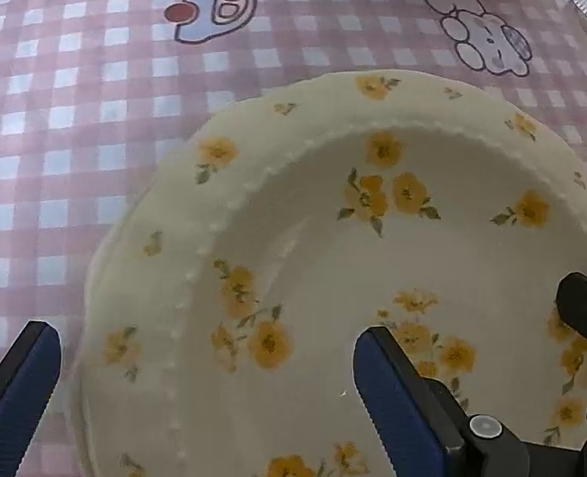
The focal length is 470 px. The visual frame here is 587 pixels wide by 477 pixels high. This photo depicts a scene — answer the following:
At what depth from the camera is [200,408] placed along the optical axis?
0.121 m

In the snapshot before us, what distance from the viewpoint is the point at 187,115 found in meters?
0.191

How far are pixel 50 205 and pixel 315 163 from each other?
4.17 inches

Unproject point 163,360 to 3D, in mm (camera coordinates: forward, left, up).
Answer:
(116, 33, -33)

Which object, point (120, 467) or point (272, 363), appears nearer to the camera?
point (120, 467)

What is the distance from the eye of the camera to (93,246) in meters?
0.164

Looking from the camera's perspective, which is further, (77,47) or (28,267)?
(77,47)

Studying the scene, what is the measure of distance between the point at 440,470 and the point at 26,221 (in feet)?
0.548

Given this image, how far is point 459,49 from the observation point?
0.231 m

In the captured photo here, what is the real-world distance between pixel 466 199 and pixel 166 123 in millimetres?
126

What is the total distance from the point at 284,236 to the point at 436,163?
0.061 metres

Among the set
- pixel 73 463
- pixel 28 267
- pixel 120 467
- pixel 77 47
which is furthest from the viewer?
pixel 77 47

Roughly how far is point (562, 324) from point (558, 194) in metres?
0.047

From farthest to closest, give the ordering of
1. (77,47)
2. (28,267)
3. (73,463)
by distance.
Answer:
1. (77,47)
2. (28,267)
3. (73,463)

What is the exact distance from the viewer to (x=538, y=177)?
154 millimetres

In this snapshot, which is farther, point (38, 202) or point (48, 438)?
point (38, 202)

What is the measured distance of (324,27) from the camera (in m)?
0.221

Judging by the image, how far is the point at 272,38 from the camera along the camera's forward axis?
0.213 m

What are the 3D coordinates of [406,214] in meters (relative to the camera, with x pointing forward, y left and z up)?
(0.166, -0.041, 0.008)

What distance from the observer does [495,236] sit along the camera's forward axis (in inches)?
6.51

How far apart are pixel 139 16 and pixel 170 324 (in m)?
0.168

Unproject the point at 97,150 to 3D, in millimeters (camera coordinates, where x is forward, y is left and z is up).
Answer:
(178, 81, 36)

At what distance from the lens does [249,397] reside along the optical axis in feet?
0.449
